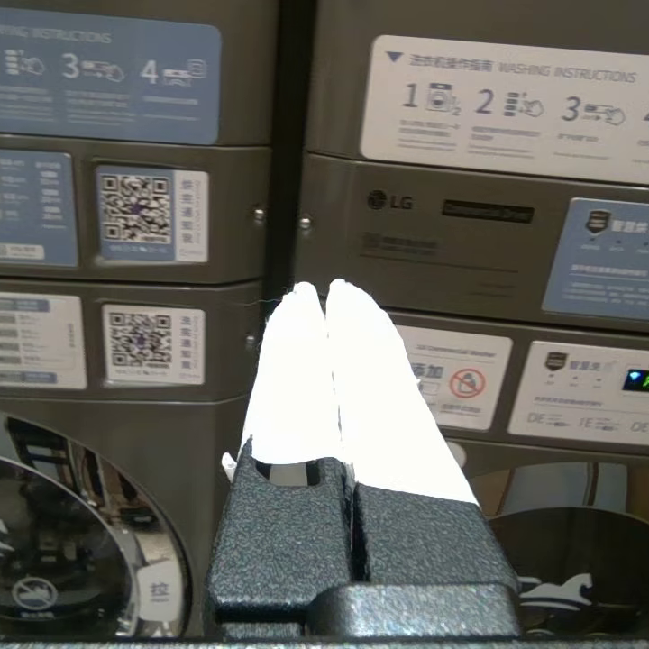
Does the QR code sticker at [134, 195] measure more than 45 millimetres in width? -> yes
The QR code sticker at [134, 195] doesn't move. Which direction in the frame, up or down, does the QR-code sticker at [154, 336] have to travel to reach it? -> up
Is a gripper opening of 180 millimetres too small to fit around the QR-code sticker at [154, 336]? -> no
